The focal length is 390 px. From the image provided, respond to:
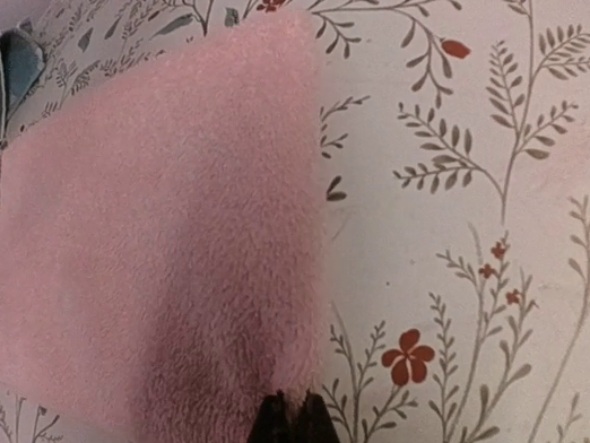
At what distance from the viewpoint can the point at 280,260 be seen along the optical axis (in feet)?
0.37

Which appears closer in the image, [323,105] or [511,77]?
[511,77]

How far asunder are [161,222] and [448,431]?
0.11m

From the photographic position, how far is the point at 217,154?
0.13 metres

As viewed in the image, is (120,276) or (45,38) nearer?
(120,276)

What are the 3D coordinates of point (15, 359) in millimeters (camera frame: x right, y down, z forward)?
(-143, 72, 153)

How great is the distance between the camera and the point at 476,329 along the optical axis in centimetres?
9.0

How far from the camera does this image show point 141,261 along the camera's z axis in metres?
0.13

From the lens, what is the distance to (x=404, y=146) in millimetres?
114

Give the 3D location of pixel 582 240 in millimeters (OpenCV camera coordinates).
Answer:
(77, 5, 84)

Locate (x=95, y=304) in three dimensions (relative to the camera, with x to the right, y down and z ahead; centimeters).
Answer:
(-7.9, 3.3, 13.6)

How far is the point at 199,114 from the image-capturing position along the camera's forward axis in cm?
13.9

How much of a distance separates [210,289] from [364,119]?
7.4cm

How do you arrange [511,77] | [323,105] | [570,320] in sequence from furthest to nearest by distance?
[323,105], [511,77], [570,320]

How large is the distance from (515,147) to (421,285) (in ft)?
0.16

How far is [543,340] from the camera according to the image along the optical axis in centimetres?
8.1

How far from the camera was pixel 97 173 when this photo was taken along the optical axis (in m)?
0.16

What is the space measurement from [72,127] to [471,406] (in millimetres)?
212

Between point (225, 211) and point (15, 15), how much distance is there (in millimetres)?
480

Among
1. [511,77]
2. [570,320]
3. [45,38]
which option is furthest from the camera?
[45,38]

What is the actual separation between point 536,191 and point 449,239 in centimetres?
2.9

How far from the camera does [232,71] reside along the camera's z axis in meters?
0.14
